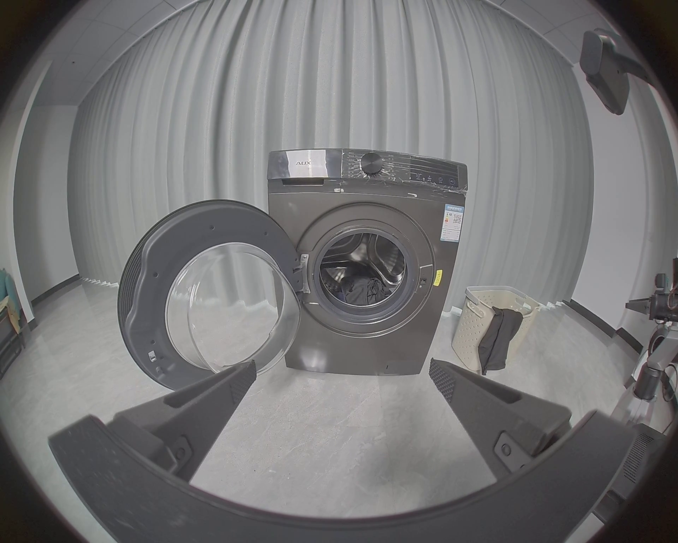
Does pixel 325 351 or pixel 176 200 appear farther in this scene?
pixel 176 200

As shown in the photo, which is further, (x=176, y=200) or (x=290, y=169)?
(x=176, y=200)

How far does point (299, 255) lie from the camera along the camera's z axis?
564 millimetres

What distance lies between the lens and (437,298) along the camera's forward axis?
1.884 ft

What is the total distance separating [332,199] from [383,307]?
0.402 meters

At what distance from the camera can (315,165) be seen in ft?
1.494

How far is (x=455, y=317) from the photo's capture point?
1.145 meters

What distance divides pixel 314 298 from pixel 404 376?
1.785 feet

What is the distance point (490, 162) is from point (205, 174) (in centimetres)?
177.1

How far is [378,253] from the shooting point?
32.65 inches

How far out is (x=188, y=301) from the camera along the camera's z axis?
0.268m

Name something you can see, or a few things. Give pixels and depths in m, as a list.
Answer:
- drum [363,271]: 0.875 m

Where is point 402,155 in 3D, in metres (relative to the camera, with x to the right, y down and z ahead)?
(0.175, -0.320, 0.438)

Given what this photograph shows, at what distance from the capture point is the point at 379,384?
0.692 metres

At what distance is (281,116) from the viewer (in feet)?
2.718

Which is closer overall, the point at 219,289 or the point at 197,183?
the point at 219,289

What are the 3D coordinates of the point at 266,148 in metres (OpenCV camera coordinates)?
(-0.400, -0.683, 0.868)

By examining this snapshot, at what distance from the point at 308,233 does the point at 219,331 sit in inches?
13.84
